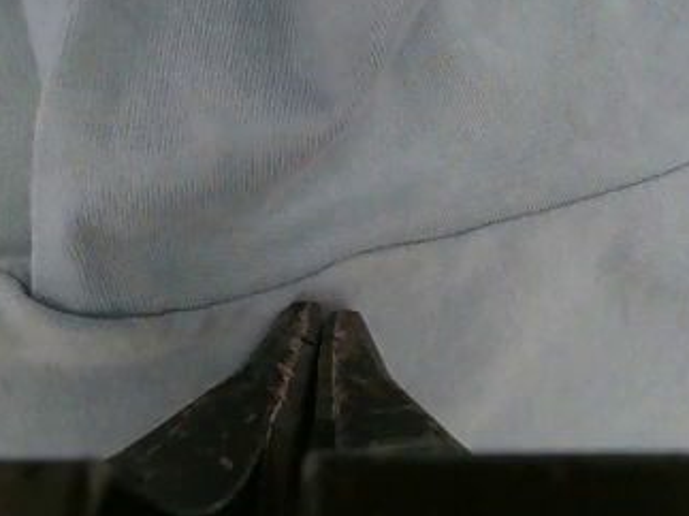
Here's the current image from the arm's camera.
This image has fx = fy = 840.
Estimate the distance from the camera to the surface at (284, 56). No need to be exact.
Answer:
roughly 5 inches
Which has the lower depth value, the surface at (118, 446) or the surface at (594, 474)?
Answer:
the surface at (594, 474)
Compute the depth of the surface at (568, 71) in camera coordinates. No need to be exact.
Answer:
roughly 6 inches
Of the surface at (26, 84) and the surface at (229, 384), which one is farther from the camera?
Answer:
the surface at (26, 84)
Please verify whether the lens is less than 8 inches from the surface at (372, 357). Reply YES or NO.
Answer:
YES
How far apart, point to point, are the surface at (26, 84) and the surface at (372, 357)? No need to be exact.
Answer:
roughly 3 inches
Determine the distance from the surface at (594, 474) to the surface at (284, 56). No need to be exact.
Answer:
roughly 4 inches
